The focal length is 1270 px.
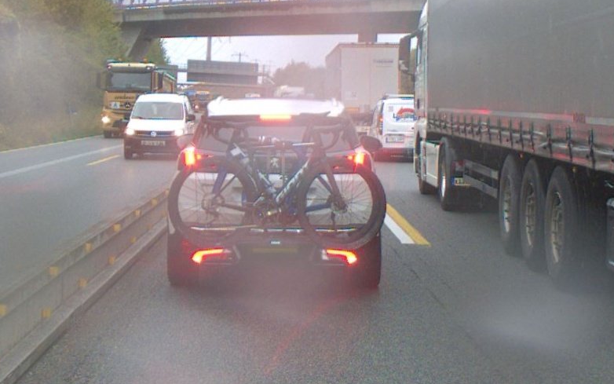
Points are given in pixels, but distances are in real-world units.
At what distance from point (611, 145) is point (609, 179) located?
234 millimetres

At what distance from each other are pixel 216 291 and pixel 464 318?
1836 mm

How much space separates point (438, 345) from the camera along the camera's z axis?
841 cm

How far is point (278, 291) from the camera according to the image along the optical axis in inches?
373

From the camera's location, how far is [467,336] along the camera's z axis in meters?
8.62

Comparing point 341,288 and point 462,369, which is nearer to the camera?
point 462,369

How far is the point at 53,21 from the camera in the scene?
68.9 meters

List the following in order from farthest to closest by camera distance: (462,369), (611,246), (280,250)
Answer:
(280,250) > (611,246) > (462,369)

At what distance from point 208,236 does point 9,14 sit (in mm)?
45635

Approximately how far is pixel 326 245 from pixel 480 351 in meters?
1.72

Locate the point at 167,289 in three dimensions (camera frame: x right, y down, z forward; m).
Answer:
(-1.18, 0.78, 10.83)

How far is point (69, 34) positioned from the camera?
7309cm

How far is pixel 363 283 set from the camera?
10246mm

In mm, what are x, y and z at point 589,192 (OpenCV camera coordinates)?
(1796, 2, 8057)

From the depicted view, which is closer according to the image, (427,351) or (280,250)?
(427,351)

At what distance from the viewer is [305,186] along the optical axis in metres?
9.86

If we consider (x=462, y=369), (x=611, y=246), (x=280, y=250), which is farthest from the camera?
(x=280, y=250)

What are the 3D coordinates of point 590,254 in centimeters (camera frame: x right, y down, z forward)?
(179, 37, 804)

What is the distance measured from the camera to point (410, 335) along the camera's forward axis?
364 inches

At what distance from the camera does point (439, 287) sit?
1112cm

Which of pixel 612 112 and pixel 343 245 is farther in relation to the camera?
pixel 343 245

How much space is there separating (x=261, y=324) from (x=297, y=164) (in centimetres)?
116

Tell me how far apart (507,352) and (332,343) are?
1.55 meters
